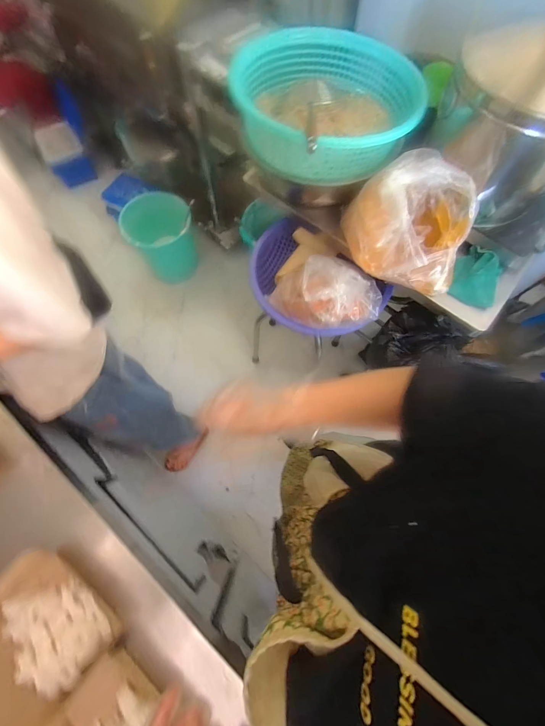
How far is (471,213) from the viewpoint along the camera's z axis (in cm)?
59.8

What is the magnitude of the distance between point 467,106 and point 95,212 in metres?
1.792

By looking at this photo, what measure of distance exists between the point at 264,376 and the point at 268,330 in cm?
23.7

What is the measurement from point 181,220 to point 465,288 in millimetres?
1123

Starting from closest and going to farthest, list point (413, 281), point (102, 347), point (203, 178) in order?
1. point (102, 347)
2. point (413, 281)
3. point (203, 178)

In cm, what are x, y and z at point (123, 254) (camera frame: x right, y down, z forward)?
(-81.3, -58.9, 159.1)

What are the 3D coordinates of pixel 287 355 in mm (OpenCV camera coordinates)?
(78, -35, 1468)

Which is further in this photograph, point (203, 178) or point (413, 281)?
point (203, 178)

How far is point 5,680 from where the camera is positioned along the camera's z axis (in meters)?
0.396

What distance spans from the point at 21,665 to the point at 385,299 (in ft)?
3.333

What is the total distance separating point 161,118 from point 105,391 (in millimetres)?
1116

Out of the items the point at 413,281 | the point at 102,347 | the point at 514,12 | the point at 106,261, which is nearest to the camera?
the point at 102,347

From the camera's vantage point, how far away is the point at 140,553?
51.8 cm

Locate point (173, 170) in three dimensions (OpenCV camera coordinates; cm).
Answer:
(-43.7, -85.5, 129.5)

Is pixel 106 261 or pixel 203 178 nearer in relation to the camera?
pixel 203 178

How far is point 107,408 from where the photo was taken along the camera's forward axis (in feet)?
2.206

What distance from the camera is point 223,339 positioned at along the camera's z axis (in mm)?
1496

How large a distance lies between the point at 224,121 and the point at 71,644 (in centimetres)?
133.3

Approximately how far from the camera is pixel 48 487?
53.4cm

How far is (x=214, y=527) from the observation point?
1090 mm

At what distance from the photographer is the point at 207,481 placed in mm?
1228

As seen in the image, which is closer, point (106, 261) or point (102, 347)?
point (102, 347)

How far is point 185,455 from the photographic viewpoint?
4.016 ft
